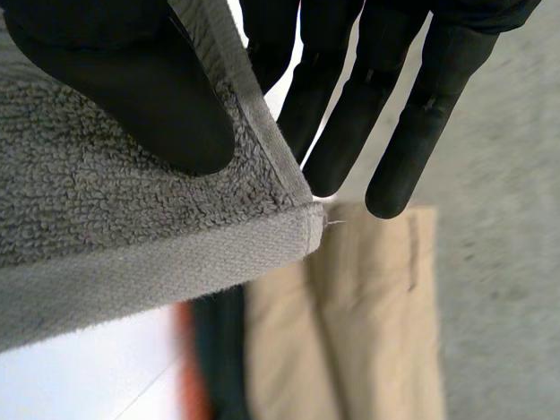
Input: how about the spot at <128, 331>, is it farther than 0.45 meters from the camera
Return a boolean.
Output: false
Input: Range to the spot at <538, 405>? Report lengths in m.
Output: about 0.594 meters
Input: What is the depth value of the spot at <511, 127>? Report lengths in m.
Output: about 0.490 meters
Input: Work out how far the spot at <124, 397> is from the camera's viewpoint. Report lengths in m.
Output: about 0.200 meters
Input: Say the depth of the spot at <102, 351>. Report lengths in m.
Output: about 0.189 meters
